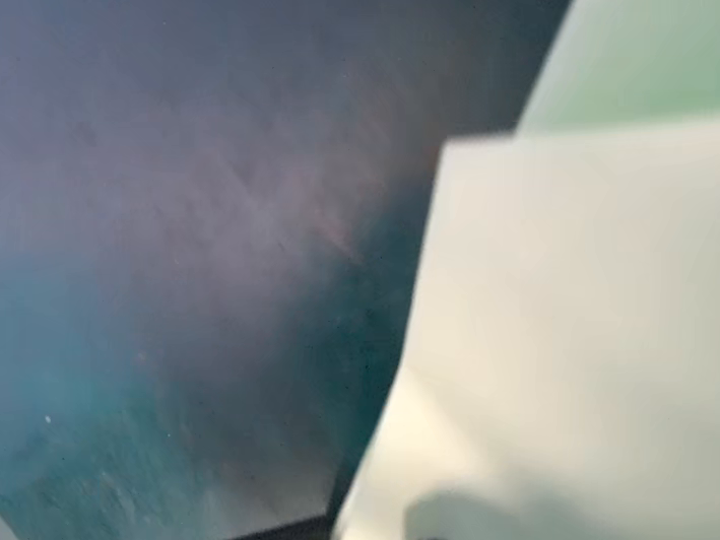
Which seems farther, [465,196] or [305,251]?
[305,251]

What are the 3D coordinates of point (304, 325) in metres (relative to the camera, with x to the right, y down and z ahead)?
(-0.010, 0.009, 0.123)

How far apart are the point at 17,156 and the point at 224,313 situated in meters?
0.098

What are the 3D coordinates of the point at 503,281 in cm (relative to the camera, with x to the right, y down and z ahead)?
(1.9, 0.1, 8.8)

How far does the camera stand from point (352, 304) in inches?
4.40

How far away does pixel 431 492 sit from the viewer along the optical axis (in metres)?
0.110

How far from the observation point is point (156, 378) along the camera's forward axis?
6.88 inches

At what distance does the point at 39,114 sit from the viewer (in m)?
0.178

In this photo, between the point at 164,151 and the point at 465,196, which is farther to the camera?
the point at 164,151

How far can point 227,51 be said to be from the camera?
0.115 metres

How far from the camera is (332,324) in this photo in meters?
0.117

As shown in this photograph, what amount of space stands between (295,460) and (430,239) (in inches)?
2.47

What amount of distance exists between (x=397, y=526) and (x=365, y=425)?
0.054 feet

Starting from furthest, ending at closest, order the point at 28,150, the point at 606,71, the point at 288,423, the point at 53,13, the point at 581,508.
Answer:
the point at 28,150 → the point at 53,13 → the point at 288,423 → the point at 581,508 → the point at 606,71

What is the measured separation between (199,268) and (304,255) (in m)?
0.035

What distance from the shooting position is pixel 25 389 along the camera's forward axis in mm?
257

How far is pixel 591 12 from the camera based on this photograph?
2.70 inches

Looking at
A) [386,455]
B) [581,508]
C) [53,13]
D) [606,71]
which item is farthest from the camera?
[53,13]

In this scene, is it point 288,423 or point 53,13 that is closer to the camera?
point 288,423

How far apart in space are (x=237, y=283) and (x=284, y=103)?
0.040 meters

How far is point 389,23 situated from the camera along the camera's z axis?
0.089 meters

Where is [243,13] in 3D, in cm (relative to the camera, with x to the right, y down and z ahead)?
(-1.9, -3.9, 10.9)

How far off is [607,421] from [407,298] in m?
0.033
